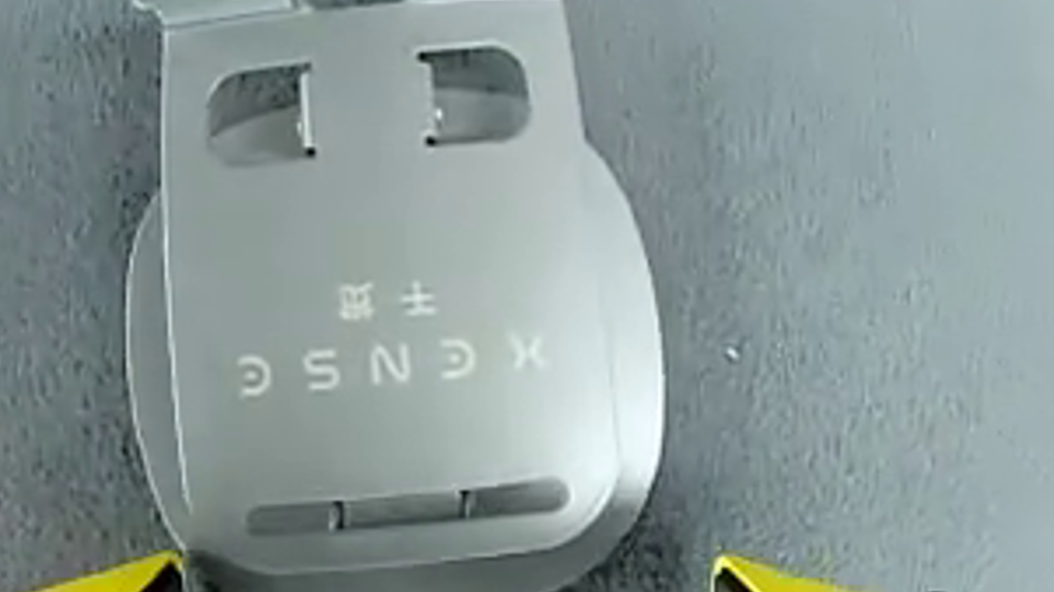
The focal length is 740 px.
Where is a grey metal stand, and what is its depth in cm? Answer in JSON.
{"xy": [390, 331], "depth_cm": 9.5}
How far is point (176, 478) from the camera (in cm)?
10.9
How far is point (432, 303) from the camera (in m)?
0.096
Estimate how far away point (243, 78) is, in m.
0.099
